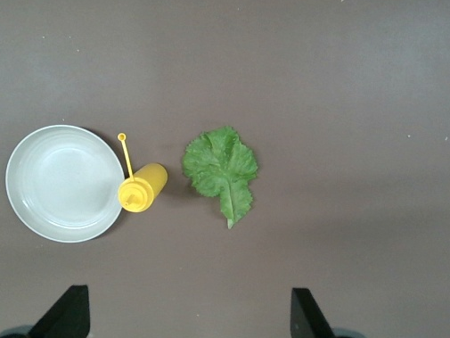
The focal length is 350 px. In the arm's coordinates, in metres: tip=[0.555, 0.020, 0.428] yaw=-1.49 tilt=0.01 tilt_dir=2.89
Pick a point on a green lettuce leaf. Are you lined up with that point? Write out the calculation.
Green lettuce leaf: at (218, 164)
Where the gripper would land: (208, 174)
Error right in the image ~ 0.017 m
Error up in the image ~ 0.017 m
Image right, in the arm's axes = (cos(yaw), sin(yaw)) = (cos(-1.49), sin(-1.49)) = (0.081, -0.997)
Image up, in the arm's axes = (-sin(yaw), cos(yaw)) = (0.997, 0.081)
Move = error right * image right + error up * image up = 0.017 * (0.081, -0.997) + 0.017 * (0.997, 0.081) = (0.018, -0.016) m
New position = tip + move = (0.555, 0.020) + (0.018, -0.016) = (0.573, 0.004) m
Length of the move = sqrt(0.018**2 + (-0.016)**2) = 0.024 m
Lined up (within 0.02 m)? 0.024 >= 0.02, so no
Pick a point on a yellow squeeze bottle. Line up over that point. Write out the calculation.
Yellow squeeze bottle: at (139, 190)
Where the gripper would land: (208, 174)
Error right in the image ~ -0.084 m
Error up in the image ~ 0.000 m
Image right, in the arm's axes = (cos(yaw), sin(yaw)) = (cos(-1.49), sin(-1.49)) = (0.081, -0.997)
Image up, in the arm's axes = (-sin(yaw), cos(yaw)) = (0.997, 0.081)
Move = error right * image right + error up * image up = -0.084 * (0.081, -0.997) + 0.000 * (0.997, 0.081) = (-0.007, 0.084) m
New position = tip + move = (0.555, 0.020) + (-0.007, 0.084) = (0.548, 0.104) m
Length of the move = sqrt((-0.007)**2 + 0.084**2) = 0.084 m
Lined up already (within 0.02 m)? 0.084 >= 0.02, so no
